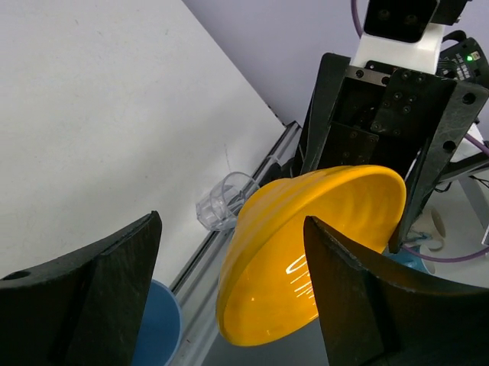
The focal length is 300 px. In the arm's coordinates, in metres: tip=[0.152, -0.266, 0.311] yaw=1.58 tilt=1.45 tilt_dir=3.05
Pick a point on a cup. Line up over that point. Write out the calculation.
Cup: at (219, 207)
Where the gripper would land: (231, 220)
Offset right in the picture ≈ 0.151 m (as if seen from straight overhead; perspective puts the point's pixel left of the landing spot)
Offset up in the picture ≈ 0.145 m
Picture right, in the arm's axes = (cos(yaw), sin(yaw)) = (cos(1.58), sin(1.58)) = (-0.009, 1.000)
Picture up, in the arm's axes = (-sin(yaw), cos(yaw)) = (-1.000, -0.009)
Move = offset right × picture right + offset up × picture up = 0.151 × (-0.009, 1.000) + 0.145 × (-1.000, -0.009) = (-0.146, 0.150) m
New position = tip + move = (0.152, -0.266) + (-0.146, 0.150) = (0.006, -0.116) m
Distance to move = √((-0.146)² + 0.150²) = 0.209 m
Lined up before the move (within 0.02 m)? 0.209 ≥ 0.02, so no
